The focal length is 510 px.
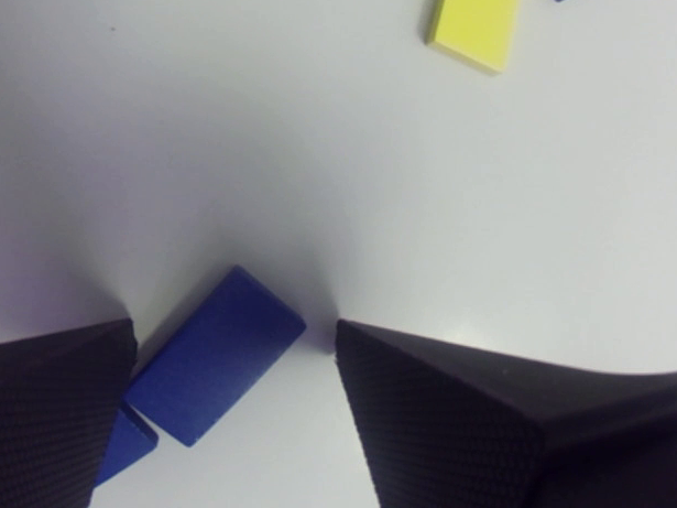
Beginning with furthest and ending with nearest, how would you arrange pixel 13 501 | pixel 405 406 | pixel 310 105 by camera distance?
pixel 310 105 → pixel 405 406 → pixel 13 501

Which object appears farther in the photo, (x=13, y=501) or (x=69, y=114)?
(x=69, y=114)

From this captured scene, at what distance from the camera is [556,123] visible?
5.14 inches

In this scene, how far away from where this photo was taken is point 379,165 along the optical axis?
11.9 centimetres

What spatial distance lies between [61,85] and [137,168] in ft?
0.090

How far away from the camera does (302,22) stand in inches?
4.34

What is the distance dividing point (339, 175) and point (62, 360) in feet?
0.239

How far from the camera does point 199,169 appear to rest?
109 mm

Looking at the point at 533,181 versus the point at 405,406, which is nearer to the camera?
the point at 405,406

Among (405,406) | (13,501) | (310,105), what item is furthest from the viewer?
(310,105)

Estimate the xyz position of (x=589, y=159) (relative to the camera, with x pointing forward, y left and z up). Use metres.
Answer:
(0.135, -0.076, 0.025)

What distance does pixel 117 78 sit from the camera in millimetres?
102

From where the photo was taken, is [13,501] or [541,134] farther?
[541,134]

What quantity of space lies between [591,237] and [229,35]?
0.380 feet

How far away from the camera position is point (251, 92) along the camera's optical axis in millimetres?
110

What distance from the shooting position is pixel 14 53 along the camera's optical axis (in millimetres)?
94

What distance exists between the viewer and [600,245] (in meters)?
0.140

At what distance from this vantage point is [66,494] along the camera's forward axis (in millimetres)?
80

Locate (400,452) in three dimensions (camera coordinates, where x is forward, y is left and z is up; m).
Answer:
(0.095, -0.013, -0.039)

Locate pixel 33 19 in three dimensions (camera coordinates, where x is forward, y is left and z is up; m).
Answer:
(0.094, 0.071, 0.056)

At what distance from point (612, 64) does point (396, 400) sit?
12.0cm

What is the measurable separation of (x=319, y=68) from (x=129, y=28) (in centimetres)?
4.6

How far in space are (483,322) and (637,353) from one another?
0.234 feet
